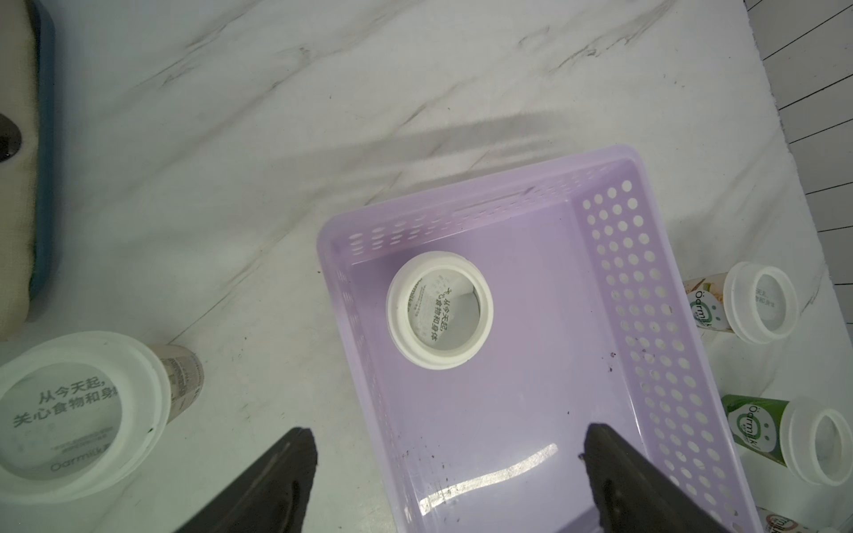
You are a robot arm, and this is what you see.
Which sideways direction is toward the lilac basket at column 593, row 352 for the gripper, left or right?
right
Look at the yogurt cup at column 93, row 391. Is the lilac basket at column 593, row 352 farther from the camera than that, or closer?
farther
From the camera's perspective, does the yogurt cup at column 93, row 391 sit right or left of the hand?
left
